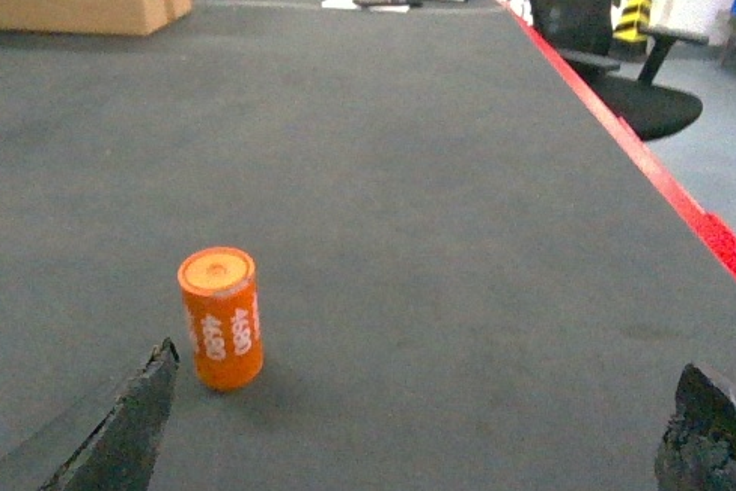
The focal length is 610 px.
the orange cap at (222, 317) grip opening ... 4.2 centimetres.
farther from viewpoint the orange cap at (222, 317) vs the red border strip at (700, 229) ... The red border strip.
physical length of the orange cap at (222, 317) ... 9.2 centimetres.
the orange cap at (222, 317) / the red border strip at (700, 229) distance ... 47.7 centimetres.
